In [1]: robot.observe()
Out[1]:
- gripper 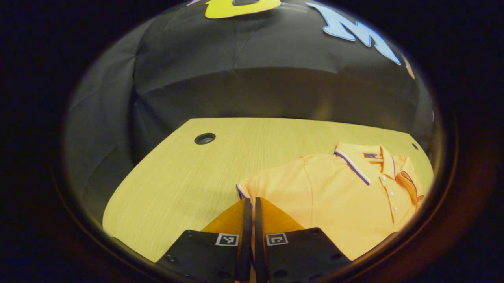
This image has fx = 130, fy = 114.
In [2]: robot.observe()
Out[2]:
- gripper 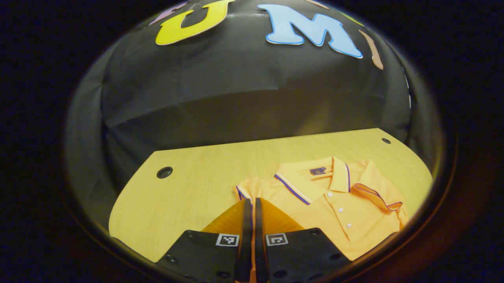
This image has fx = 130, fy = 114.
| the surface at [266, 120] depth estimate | 399 mm |
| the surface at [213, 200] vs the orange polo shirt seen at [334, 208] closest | The orange polo shirt seen at [334, 208] |
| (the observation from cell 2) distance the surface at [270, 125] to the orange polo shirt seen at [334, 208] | 335 mm |
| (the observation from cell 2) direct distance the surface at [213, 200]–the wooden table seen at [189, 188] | 71 mm |
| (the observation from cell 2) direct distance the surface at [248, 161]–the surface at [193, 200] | 172 mm |
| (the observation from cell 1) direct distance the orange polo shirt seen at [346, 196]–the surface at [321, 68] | 377 mm |
